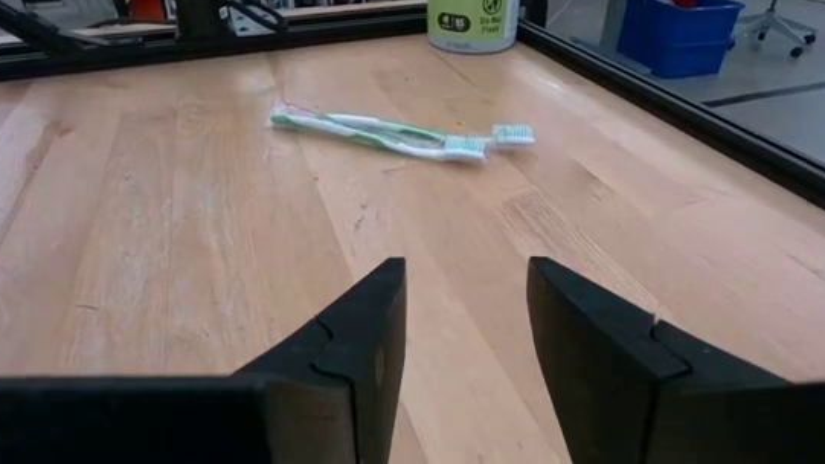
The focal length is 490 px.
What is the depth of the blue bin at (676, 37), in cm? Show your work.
Real size ≈ 55.8 cm
Opposite edges: (624, 16), (728, 48)
Size in the image = sqrt((728 - 624)^2 + (48 - 16)^2) = 109 px
Depth = focal length * real size / size in the image = 490 * 55.8 / 109 = 250.8 cm
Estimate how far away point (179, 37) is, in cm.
55.0
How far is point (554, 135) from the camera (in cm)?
40.3
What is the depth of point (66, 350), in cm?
22.6
